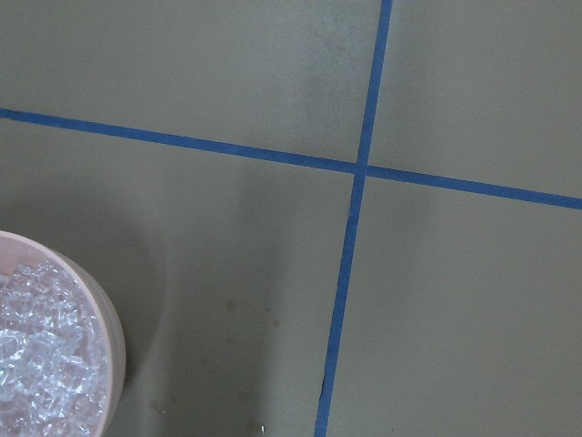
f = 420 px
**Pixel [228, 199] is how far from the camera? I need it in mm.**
386 millimeters

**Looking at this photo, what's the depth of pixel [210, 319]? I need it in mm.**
373 millimeters

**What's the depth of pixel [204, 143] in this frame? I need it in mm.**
392 millimeters

